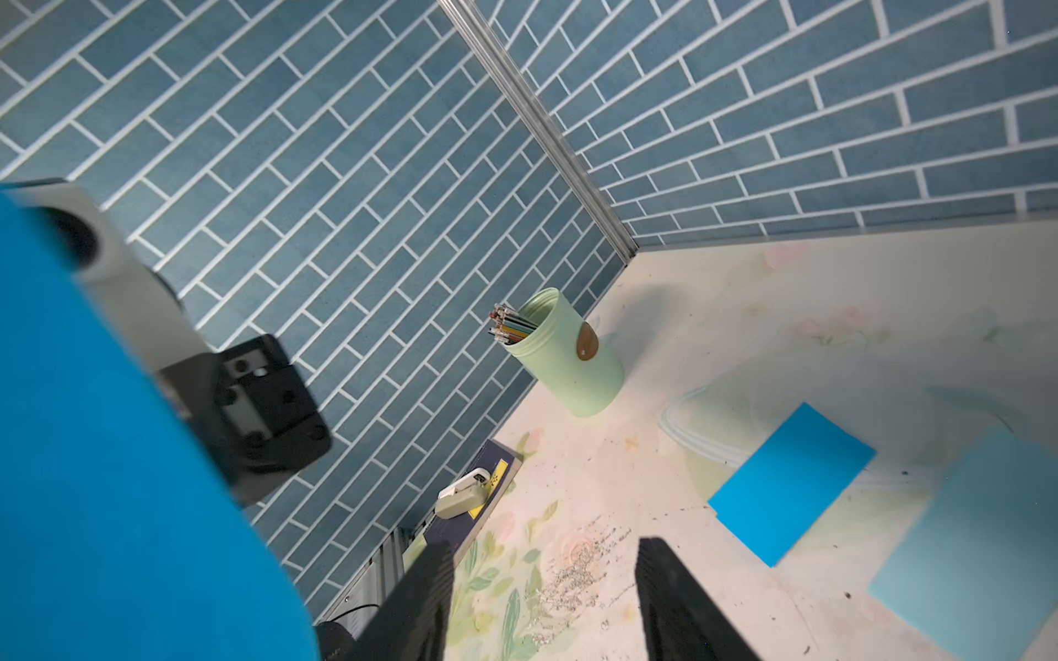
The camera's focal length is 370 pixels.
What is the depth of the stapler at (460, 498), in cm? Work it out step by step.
True size ≈ 10.3 cm
Opposite edges: (435, 513), (491, 481)
Size in the image = √((491 - 435)² + (513 - 481)²) = 64 px
Distance from the camera = focal length × true size / size in the image = 370 × 10.3 / 64 = 59.5 cm
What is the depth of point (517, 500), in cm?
53.6
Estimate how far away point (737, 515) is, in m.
0.32
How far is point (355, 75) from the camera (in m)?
0.59
